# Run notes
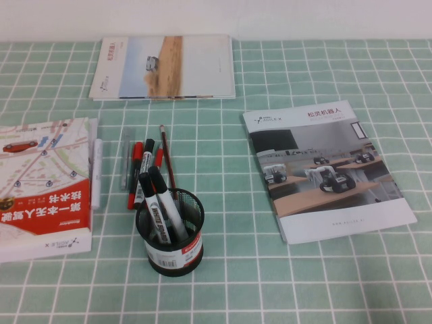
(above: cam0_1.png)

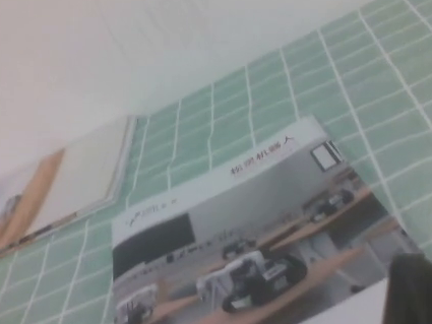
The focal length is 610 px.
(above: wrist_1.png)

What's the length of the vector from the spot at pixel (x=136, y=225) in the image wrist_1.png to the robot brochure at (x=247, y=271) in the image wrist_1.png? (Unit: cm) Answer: Estimated: 16.2 cm.
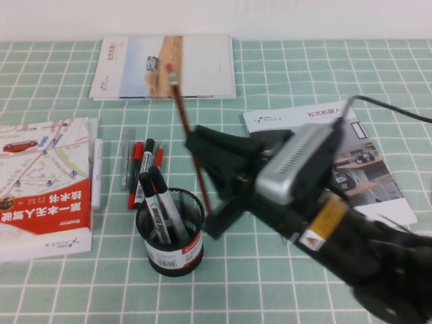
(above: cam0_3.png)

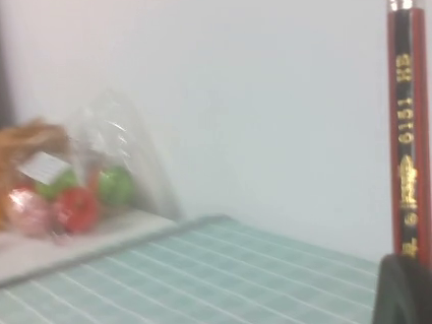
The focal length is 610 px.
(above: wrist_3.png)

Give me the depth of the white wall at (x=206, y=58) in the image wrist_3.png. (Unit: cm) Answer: The depth is 94.0 cm.
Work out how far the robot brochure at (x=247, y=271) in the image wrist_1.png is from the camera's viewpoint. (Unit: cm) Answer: It's 43.3 cm away.
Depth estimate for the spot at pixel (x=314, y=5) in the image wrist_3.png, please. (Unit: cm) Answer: The camera is 76.8 cm from the spot at pixel (x=314, y=5) in the image wrist_3.png.
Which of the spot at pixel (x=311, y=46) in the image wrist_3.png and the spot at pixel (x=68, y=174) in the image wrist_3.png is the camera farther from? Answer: The farther one is the spot at pixel (x=68, y=174) in the image wrist_3.png.
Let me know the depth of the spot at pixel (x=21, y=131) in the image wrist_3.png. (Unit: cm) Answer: 119.4 cm, roughly.
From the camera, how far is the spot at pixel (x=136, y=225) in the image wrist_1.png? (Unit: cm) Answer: Close to 56.3 cm.
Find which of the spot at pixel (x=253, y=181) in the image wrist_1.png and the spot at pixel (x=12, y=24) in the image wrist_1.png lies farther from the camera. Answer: The spot at pixel (x=12, y=24) in the image wrist_1.png, by depth.
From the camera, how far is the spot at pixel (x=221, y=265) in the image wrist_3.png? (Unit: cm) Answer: Estimated at 80.9 cm.
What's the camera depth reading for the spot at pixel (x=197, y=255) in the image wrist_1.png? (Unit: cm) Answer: 47.9 cm, roughly.
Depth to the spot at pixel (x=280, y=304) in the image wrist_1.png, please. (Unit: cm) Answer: It's roughly 39.3 cm from the lens.
